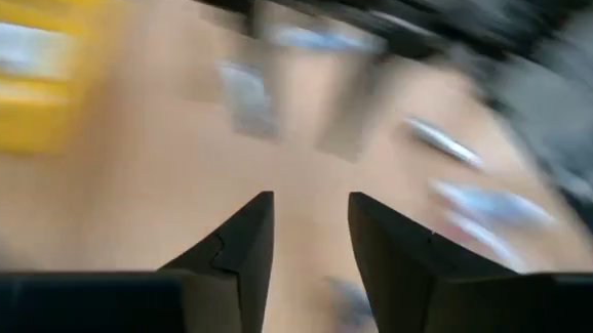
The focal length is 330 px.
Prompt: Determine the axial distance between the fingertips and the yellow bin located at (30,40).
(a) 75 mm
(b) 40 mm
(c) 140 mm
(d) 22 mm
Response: c

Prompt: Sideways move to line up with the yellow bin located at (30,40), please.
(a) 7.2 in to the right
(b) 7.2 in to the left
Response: b

